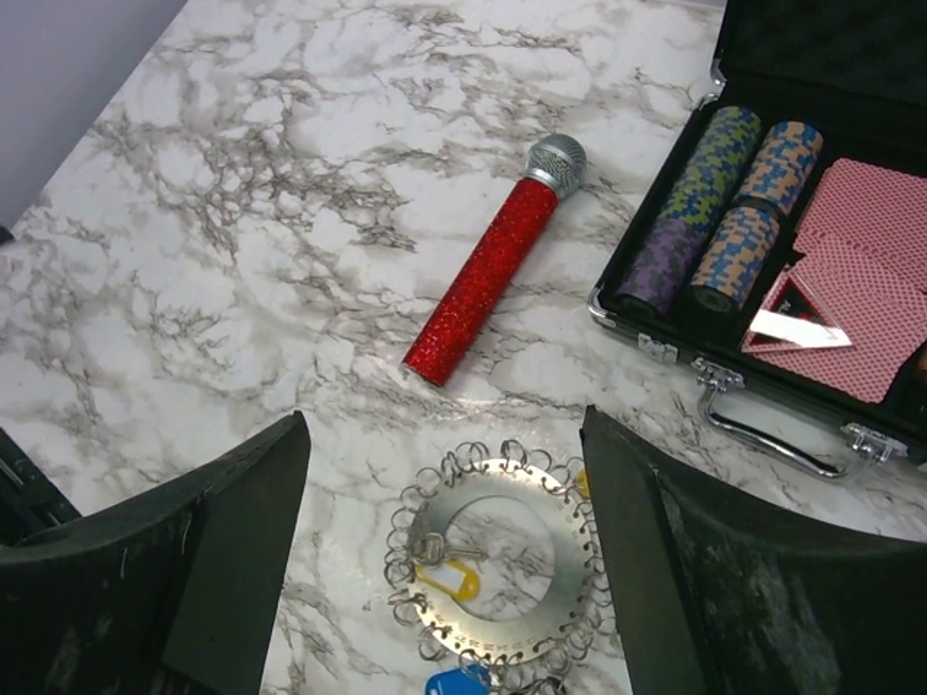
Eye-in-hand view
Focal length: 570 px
Where is the black case at pixel 837,65 relative to the silver cap at pixel 558,158 in the image, left or right? Answer in JSON.
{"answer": "right"}

how far and which way, in camera directions (left/right, up/down, forward/back), is the yellow plastic tag at pixel 452,578 from the silver cap at pixel 558,158? Measure in cm. Roughly is fine. Use signs: + is right and up and forward. Answer in JSON.
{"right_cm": -8, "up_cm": -32, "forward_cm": -4}

Could you check if the black case at pixel 837,65 is to the left or right of the silver key in this image? Answer in JSON.
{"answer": "right"}

